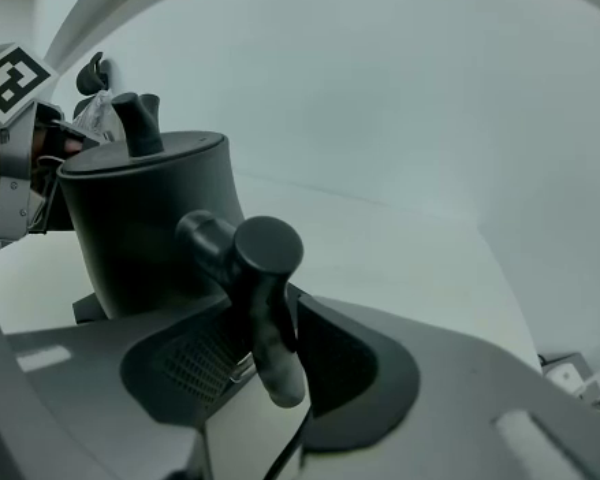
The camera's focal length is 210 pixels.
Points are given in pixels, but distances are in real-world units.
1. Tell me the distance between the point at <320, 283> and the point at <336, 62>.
39.5cm.
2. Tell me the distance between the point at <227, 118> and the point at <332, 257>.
43.4cm.
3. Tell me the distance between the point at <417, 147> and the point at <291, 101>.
27.8cm.
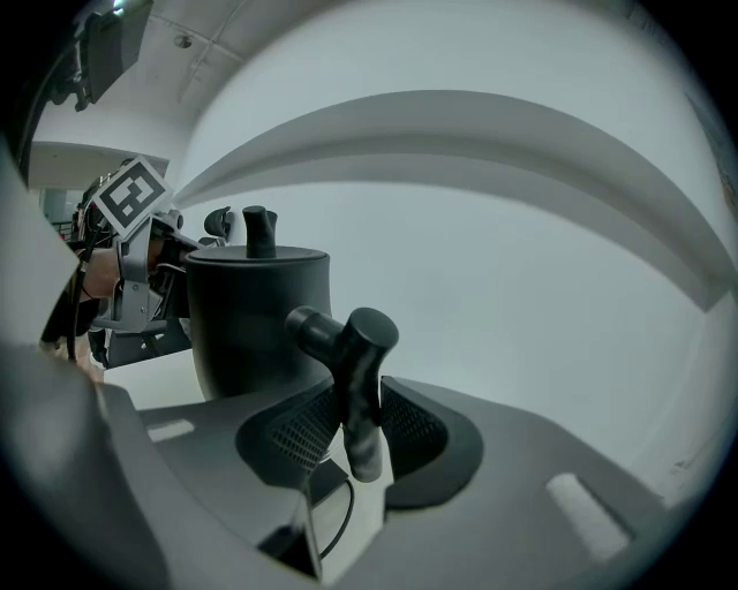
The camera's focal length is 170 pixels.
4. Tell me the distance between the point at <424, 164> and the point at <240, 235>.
89.9cm.
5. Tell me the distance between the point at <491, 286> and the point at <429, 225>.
20.9cm.
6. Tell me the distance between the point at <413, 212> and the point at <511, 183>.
25.9cm.
